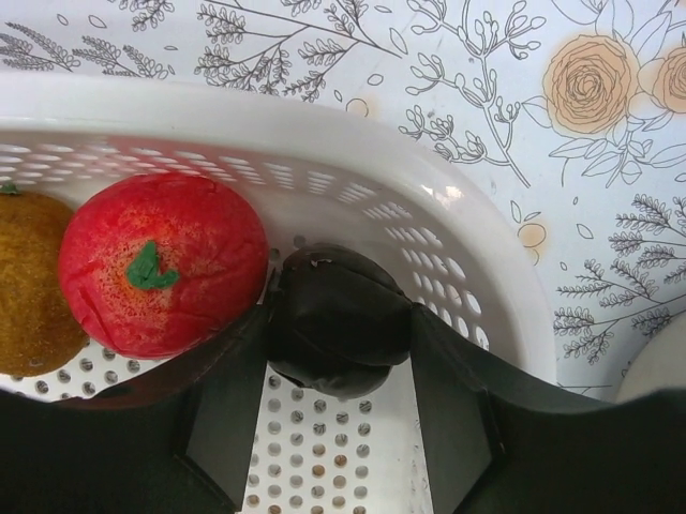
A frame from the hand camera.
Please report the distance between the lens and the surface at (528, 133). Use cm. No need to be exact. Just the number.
17
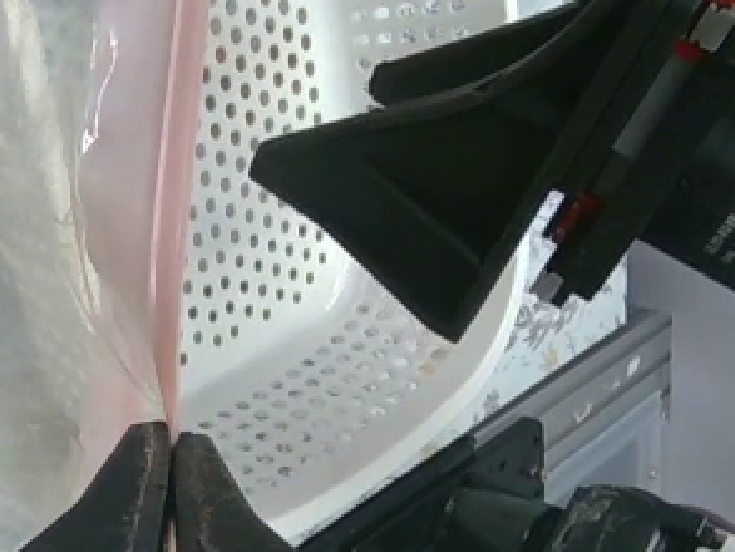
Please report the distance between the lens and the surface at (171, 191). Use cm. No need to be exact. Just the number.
13
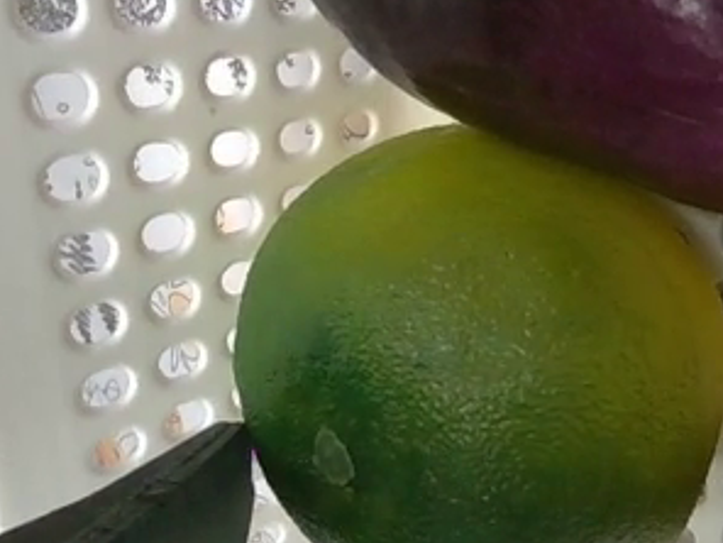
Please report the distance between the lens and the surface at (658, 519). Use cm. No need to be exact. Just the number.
12
